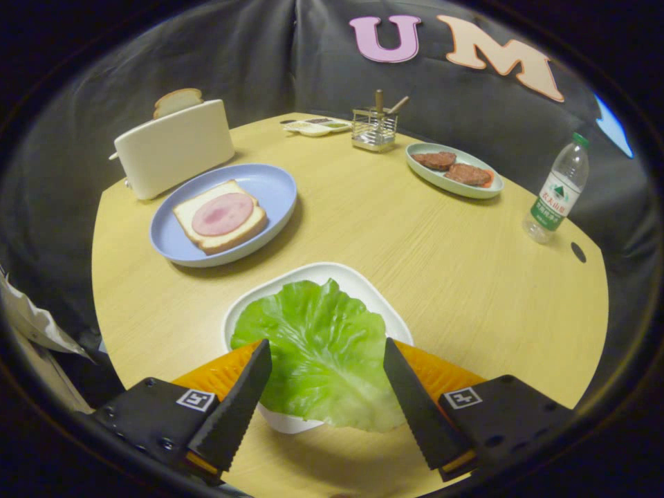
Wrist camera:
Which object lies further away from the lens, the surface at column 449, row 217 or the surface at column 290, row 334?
surface at column 449, row 217
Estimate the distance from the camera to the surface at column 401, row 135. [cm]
54.6
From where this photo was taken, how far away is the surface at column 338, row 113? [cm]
75.6
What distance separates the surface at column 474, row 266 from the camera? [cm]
23.6
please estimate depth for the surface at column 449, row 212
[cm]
30.5
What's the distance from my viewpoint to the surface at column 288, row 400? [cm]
12.3
